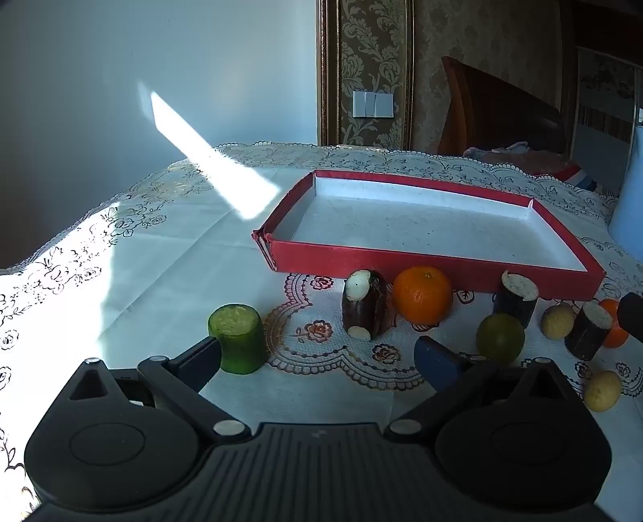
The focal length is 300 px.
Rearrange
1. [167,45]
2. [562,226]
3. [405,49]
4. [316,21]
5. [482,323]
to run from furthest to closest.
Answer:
[405,49]
[316,21]
[167,45]
[562,226]
[482,323]

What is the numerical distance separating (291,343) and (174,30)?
2.878 ft

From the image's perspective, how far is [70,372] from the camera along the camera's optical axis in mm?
144

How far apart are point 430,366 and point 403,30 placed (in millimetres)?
1145

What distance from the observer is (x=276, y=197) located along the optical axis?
0.391 metres

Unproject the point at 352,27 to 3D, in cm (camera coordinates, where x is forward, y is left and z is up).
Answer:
(71.6, -10.7, 75.4)

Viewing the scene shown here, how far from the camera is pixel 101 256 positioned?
273 millimetres

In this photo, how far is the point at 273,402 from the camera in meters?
0.150

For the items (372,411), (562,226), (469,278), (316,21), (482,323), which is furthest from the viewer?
(316,21)

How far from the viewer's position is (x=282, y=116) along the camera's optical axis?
0.840 m

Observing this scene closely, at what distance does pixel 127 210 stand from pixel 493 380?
0.464 m

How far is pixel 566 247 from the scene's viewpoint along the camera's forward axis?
255mm

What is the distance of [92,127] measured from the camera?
58.4 centimetres

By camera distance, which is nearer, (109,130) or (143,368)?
(143,368)

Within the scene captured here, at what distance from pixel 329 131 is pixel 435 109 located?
1.903 feet

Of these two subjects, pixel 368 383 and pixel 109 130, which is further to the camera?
pixel 109 130

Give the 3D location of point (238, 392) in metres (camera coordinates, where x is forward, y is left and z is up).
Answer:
(0.154, 0.044, -0.069)

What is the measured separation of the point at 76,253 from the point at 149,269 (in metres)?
0.142

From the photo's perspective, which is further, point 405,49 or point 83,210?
point 405,49

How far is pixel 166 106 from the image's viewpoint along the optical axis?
2.208 feet

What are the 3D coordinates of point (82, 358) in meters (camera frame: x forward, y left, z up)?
(0.157, 0.166, -0.064)

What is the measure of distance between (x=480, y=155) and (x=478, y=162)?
2.134 ft

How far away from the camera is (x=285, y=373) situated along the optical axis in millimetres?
167
